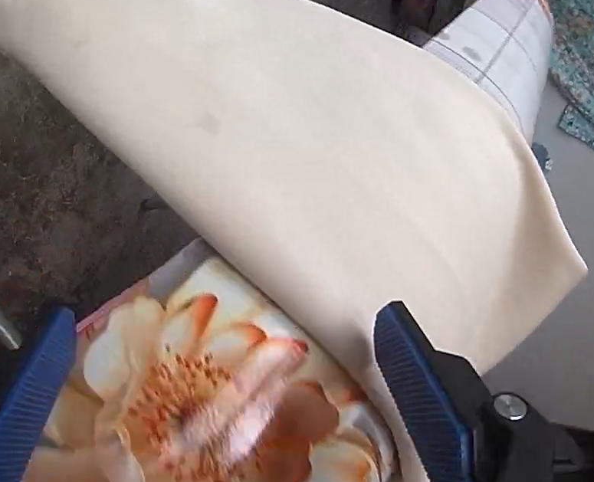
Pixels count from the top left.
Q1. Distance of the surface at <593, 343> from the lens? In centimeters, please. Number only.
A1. 219.1

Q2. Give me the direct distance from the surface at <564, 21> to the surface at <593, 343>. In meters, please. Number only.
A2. 1.692

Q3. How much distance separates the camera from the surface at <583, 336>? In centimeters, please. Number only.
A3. 220.9

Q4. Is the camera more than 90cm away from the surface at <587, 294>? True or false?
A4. true

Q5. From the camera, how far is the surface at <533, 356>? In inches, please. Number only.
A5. 97.8

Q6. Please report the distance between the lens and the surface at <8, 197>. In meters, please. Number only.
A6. 0.509

